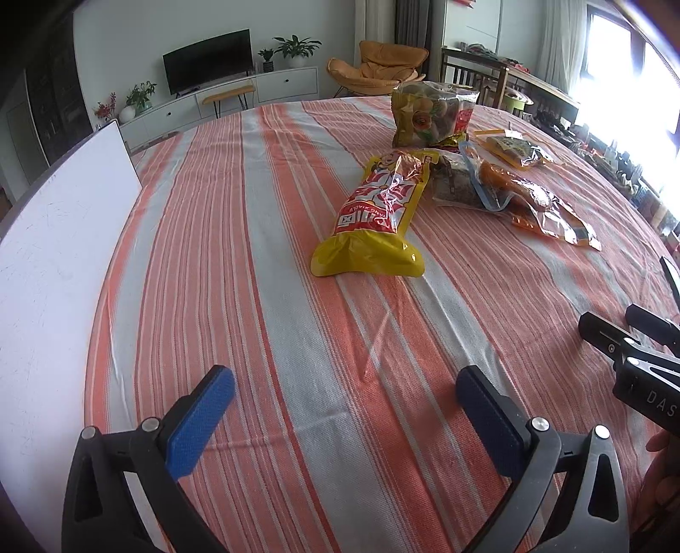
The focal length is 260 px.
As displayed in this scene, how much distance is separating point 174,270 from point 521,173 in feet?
1.24

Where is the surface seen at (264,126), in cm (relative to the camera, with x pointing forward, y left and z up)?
(31.6, 11.6, 24.3)

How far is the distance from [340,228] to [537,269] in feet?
0.48

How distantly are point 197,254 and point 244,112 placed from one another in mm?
381

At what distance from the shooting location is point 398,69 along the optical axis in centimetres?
145.3

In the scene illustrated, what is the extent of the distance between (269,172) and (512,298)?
0.23m

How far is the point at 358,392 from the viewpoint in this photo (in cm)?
11.1

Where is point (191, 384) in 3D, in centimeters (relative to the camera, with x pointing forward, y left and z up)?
(11.0, 7.7, -4.7)

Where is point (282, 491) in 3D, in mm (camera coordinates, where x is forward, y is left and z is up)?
(84, 25, -83)

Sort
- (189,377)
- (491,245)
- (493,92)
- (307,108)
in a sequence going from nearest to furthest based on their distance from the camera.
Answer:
(189,377) → (491,245) → (307,108) → (493,92)

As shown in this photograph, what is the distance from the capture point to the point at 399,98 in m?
0.20

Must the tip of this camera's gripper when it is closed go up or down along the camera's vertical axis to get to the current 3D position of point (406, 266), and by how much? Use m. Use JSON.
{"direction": "up", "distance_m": 0.048}

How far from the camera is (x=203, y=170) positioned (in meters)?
0.24

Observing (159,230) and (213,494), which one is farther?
(159,230)

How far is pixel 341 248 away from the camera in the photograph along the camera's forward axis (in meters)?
0.14

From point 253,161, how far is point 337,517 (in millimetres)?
299

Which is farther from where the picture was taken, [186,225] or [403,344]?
[186,225]

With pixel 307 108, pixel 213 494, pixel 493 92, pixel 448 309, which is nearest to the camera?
pixel 213 494

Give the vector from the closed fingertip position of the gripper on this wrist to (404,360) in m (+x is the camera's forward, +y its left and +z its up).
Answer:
(-0.011, -0.029, 0.002)

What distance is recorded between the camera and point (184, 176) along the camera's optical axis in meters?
0.24

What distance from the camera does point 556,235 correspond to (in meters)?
0.17

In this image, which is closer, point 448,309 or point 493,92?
point 448,309

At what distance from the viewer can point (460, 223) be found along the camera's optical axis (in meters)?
0.18

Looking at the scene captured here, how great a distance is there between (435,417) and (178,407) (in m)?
0.10

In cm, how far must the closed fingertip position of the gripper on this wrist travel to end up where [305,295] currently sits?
4.0

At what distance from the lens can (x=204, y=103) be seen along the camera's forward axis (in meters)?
1.68

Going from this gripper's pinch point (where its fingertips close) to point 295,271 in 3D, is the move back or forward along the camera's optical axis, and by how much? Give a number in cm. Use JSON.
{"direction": "forward", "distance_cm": 2.1}
